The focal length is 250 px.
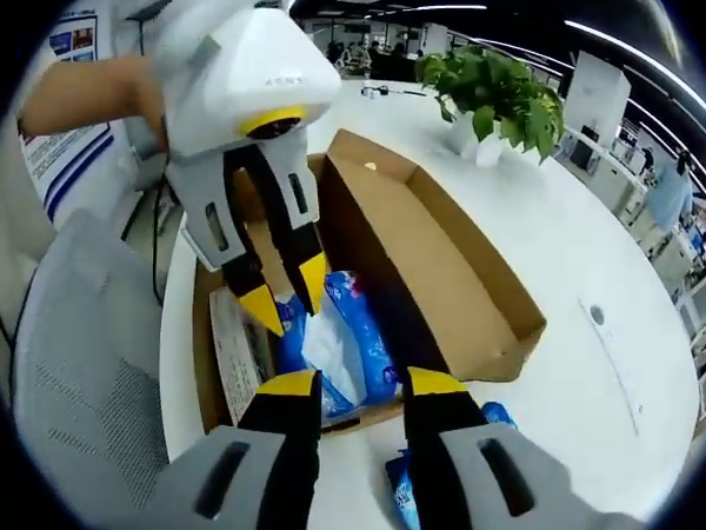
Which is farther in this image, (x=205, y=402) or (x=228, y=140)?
(x=205, y=402)

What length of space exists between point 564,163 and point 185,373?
4362mm

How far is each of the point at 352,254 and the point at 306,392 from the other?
183 millimetres

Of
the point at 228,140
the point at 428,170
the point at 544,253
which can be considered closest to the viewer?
the point at 228,140

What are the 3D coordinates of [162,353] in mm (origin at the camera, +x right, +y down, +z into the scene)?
(-215, 100, 205)

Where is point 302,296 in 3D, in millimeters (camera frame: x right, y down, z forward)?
(-36, 22, 174)

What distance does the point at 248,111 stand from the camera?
6.4 cm

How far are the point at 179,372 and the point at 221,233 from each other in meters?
0.19

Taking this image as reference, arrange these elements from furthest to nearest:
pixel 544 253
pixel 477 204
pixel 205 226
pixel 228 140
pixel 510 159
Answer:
pixel 510 159
pixel 477 204
pixel 544 253
pixel 205 226
pixel 228 140

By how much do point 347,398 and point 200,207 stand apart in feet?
0.48

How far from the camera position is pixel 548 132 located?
0.34 meters

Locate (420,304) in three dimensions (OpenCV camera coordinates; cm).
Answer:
(4.6, 2.7, 16.3)

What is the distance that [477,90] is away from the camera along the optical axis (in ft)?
1.16

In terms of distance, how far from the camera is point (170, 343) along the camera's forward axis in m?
0.21

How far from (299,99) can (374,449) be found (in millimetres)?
239

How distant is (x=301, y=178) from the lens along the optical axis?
0.474 ft

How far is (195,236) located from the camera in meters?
0.11

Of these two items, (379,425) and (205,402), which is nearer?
(205,402)

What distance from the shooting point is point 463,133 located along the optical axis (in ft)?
1.59

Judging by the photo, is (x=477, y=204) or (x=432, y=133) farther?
(x=432, y=133)

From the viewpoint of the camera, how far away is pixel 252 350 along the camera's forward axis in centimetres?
17.0

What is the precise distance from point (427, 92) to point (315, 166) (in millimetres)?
1268

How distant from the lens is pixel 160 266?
1.21m
